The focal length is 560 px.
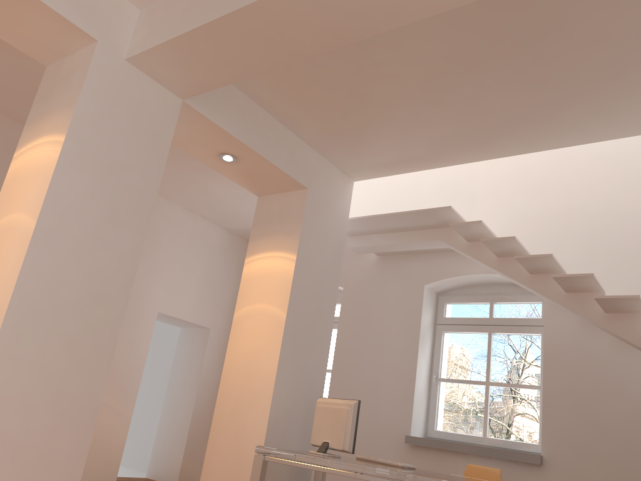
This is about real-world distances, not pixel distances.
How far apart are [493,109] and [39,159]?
318 cm

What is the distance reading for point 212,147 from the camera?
4635 millimetres

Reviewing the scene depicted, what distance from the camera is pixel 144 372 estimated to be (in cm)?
856

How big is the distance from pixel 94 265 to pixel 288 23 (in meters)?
1.82

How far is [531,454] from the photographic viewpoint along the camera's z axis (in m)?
4.95

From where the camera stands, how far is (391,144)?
4950 millimetres

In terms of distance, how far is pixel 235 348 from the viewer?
4.96 metres

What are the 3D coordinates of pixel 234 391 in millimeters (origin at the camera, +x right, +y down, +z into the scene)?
(-743, 1305, 4790)

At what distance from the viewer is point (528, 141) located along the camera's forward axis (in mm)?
4557

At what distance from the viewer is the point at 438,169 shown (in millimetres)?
6711

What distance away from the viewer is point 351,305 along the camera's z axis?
675 centimetres

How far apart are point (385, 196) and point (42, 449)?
4.94 metres

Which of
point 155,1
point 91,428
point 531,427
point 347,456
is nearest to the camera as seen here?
point 91,428

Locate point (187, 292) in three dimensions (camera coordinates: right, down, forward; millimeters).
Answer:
(-1740, 684, 7263)

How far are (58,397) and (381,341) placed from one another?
3.89 metres

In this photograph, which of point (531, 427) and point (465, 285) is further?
point (531, 427)

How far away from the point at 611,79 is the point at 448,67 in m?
1.07

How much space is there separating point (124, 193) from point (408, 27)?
2.10 metres

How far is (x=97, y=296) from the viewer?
335 centimetres

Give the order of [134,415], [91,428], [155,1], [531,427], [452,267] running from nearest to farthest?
[91,428], [155,1], [452,267], [531,427], [134,415]

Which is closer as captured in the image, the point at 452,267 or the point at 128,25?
the point at 128,25

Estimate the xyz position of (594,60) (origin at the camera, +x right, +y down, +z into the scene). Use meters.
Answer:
(1.75, -1.15, 3.55)

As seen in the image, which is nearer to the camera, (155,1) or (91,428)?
(91,428)
